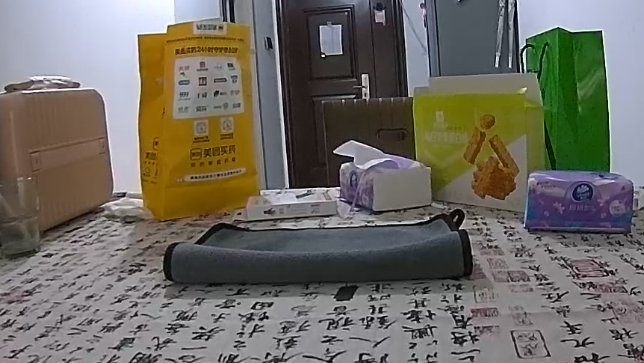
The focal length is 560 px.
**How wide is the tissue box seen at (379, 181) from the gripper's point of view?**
8.4 cm

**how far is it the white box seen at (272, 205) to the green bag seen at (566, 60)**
48.6 cm

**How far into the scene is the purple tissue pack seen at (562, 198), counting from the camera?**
60.7 cm

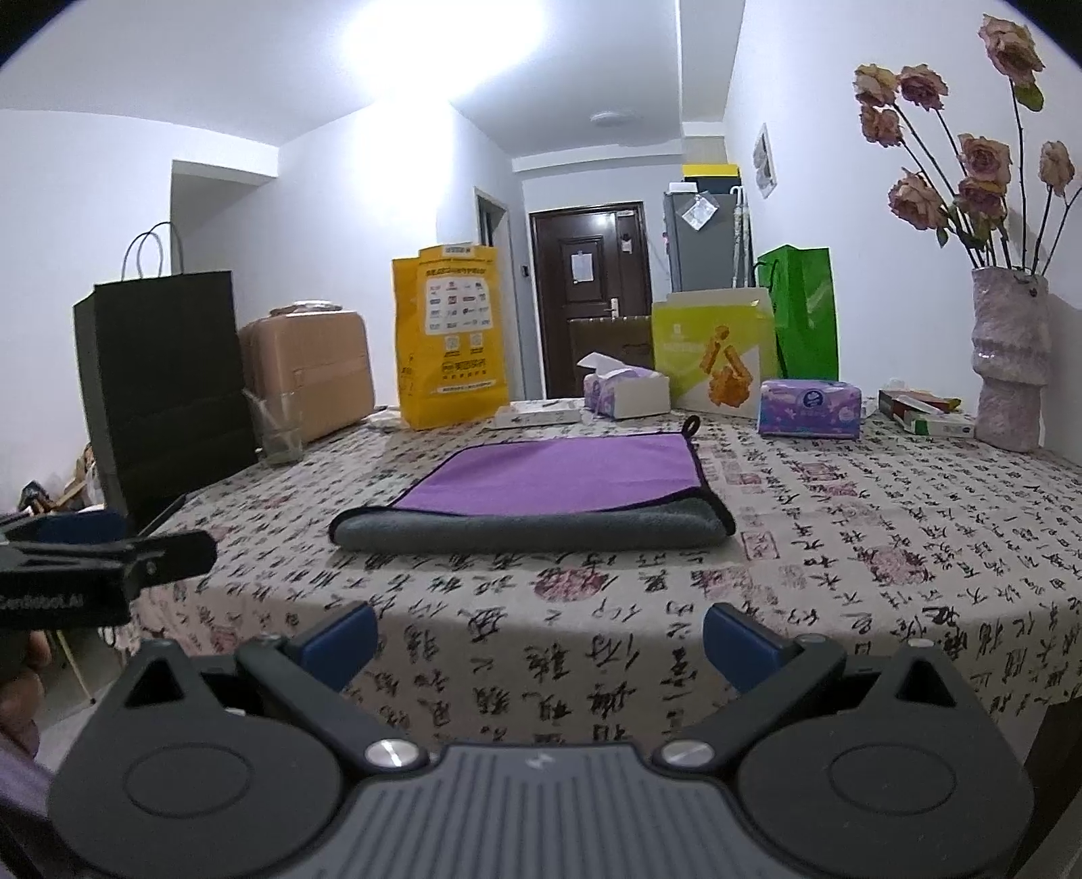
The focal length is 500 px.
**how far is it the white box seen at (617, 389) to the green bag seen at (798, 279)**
33.9 cm

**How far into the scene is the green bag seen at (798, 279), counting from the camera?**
65.2 cm

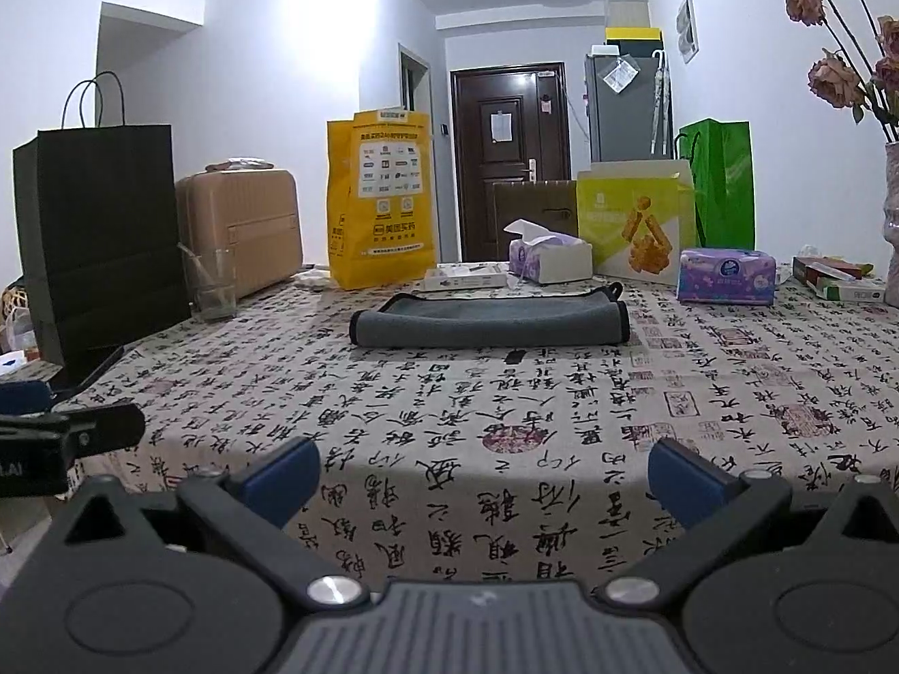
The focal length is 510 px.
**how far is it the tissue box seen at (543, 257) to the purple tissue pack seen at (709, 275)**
26.7 cm

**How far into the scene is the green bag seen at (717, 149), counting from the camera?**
72.5 cm

